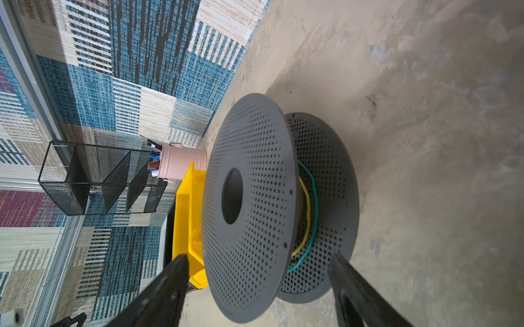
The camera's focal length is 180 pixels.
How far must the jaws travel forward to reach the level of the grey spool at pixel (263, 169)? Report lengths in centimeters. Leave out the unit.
6.7
